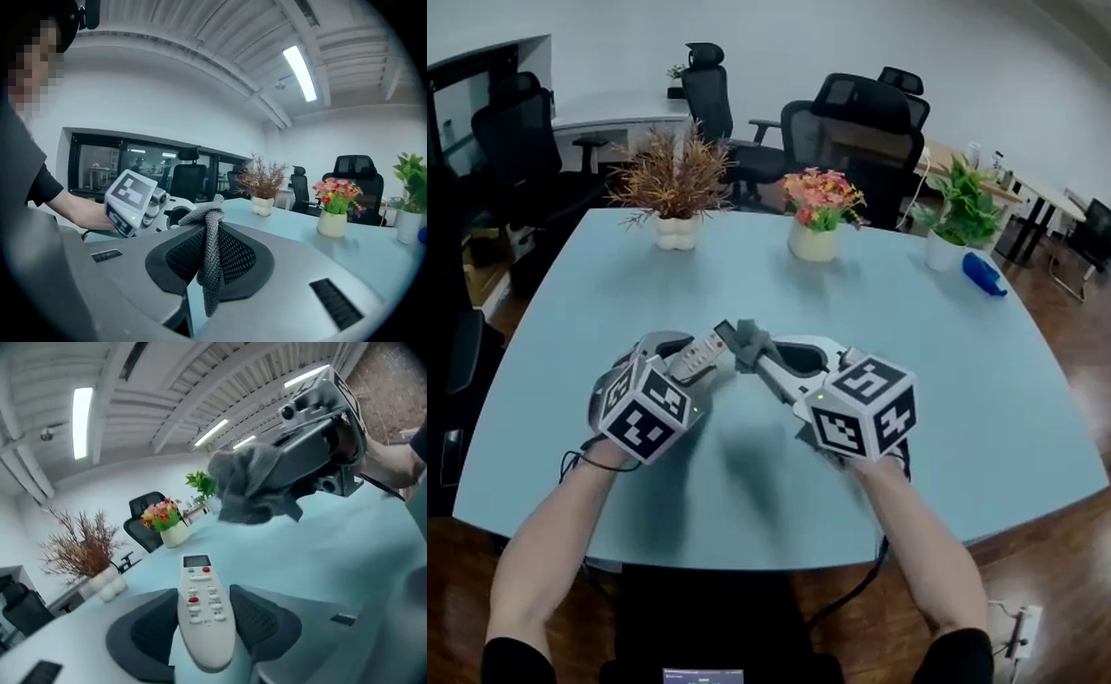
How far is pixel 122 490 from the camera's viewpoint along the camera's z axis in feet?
8.887

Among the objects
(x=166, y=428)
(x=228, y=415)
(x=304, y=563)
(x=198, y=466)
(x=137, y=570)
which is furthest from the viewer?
(x=198, y=466)

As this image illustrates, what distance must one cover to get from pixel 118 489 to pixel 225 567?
3531mm

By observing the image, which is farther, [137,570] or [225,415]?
[225,415]

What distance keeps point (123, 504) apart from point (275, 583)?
348.6 cm

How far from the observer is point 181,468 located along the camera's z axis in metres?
4.408

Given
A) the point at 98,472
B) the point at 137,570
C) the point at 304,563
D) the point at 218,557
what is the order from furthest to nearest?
the point at 98,472
the point at 137,570
the point at 218,557
the point at 304,563

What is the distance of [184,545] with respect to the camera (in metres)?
0.471

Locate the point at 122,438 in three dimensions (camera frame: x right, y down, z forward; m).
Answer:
(-2.343, -2.032, 2.504)

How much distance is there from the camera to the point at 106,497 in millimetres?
2392

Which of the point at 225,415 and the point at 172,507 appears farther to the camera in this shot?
the point at 225,415

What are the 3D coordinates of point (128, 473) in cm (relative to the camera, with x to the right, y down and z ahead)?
(-232.3, -115.3, 290.6)

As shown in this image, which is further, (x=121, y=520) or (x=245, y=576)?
(x=121, y=520)

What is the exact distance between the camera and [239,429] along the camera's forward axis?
200.10 inches

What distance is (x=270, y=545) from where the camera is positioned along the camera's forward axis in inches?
8.74

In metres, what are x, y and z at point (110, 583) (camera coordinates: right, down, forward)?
(-0.315, 0.211, 0.265)

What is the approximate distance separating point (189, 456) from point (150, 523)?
5.032 meters

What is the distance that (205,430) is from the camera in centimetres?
431.0

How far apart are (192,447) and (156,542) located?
16.549 ft

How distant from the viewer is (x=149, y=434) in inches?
121.31

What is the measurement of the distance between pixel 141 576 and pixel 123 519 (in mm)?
3005

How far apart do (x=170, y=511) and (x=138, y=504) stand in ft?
2.416

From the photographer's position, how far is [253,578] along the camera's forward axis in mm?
164
